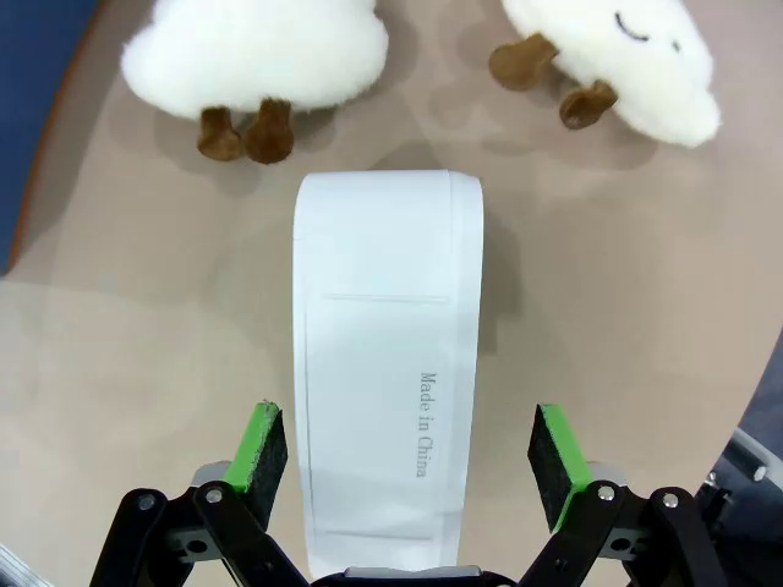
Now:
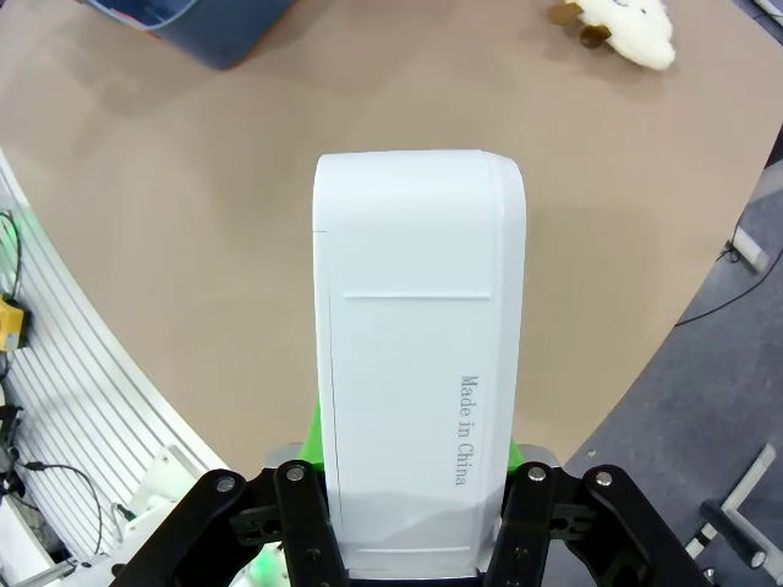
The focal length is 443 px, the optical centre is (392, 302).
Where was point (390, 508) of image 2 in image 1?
moved
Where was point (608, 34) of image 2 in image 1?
[613, 99]
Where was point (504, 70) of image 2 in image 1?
hidden
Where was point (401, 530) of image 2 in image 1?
moved
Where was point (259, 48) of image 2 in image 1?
[25, 231]
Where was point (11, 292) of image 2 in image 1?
out of view
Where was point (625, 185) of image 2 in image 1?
[641, 353]
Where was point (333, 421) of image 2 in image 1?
moved
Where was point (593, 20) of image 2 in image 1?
[582, 68]
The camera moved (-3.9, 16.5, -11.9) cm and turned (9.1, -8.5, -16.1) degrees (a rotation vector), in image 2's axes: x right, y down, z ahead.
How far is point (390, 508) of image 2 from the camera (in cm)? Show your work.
Same point in image 1: it moved, so can't triangulate
Depth ≈ 9.8 cm
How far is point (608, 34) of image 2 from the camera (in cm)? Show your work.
Same point in image 1: (613, 99)
Lens distortion: too large to triangulate
Depth ≈ 24.7 cm
